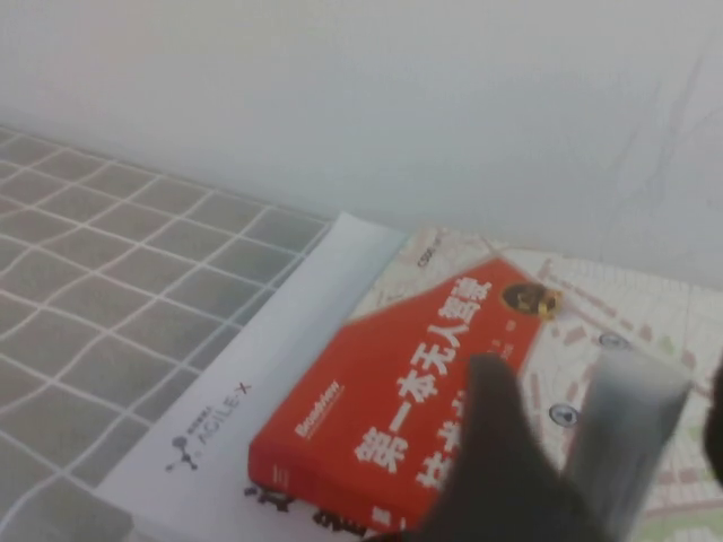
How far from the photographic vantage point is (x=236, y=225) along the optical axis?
0.49 meters

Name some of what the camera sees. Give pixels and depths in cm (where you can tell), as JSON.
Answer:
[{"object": "red cover", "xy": [395, 418], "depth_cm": 25.2}, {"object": "white pen", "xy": [620, 439]}]

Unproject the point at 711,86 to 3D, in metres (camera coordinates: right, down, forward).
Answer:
(0.174, -0.094, 0.334)

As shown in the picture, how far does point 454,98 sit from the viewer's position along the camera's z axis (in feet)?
1.31

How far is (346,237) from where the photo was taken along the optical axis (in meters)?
0.39

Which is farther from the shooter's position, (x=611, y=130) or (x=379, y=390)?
(x=611, y=130)

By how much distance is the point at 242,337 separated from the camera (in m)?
0.32

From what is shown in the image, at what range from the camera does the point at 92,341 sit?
1.251ft

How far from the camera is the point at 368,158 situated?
0.45 metres

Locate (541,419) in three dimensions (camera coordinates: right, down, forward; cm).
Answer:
(7.0, 5.2, 25.4)

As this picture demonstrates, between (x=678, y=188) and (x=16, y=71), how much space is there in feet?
1.71

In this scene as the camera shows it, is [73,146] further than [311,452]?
Yes

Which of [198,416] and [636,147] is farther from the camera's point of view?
[636,147]

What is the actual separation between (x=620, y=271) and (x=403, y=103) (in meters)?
0.17

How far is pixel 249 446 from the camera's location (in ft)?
0.80

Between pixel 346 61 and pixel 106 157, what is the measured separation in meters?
0.26

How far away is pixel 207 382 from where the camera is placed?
0.963 ft

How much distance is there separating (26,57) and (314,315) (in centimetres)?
39.8
